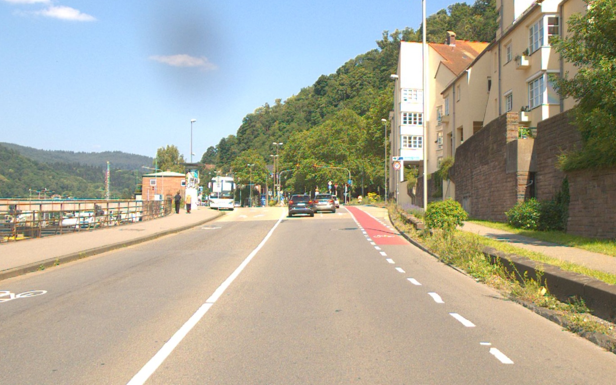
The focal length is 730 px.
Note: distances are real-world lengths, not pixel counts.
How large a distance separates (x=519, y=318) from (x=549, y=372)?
124 inches

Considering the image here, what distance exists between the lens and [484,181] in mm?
33295

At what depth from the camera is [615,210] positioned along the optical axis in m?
18.6

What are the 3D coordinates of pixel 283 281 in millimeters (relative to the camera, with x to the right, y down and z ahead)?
(-449, 1567, 13356)

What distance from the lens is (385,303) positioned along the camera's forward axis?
10.6 metres

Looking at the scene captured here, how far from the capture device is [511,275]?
43.5 ft

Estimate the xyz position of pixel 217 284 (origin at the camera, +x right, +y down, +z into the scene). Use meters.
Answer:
(-1.58, 1.53, 12.73)

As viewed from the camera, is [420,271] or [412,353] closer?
[412,353]

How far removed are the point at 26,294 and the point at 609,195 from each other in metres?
14.4

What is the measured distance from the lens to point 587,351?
7.53 m

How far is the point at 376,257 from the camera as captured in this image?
1835 cm

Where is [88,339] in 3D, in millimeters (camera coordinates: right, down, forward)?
(-2406, 1538, 8025)

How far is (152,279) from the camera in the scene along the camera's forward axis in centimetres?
1375

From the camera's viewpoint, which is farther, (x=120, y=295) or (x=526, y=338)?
(x=120, y=295)

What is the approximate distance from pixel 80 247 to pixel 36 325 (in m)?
12.3

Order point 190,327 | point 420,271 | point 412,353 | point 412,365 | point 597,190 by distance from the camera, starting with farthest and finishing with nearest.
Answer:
point 597,190 > point 420,271 > point 190,327 > point 412,353 > point 412,365

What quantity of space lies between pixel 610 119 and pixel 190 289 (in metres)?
10.2

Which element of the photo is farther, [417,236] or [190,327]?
[417,236]

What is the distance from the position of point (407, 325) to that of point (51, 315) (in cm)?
458

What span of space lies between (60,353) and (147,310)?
2616mm

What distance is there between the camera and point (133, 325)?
342 inches

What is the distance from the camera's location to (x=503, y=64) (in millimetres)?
42015

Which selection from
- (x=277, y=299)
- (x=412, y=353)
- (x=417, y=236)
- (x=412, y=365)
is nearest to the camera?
(x=412, y=365)
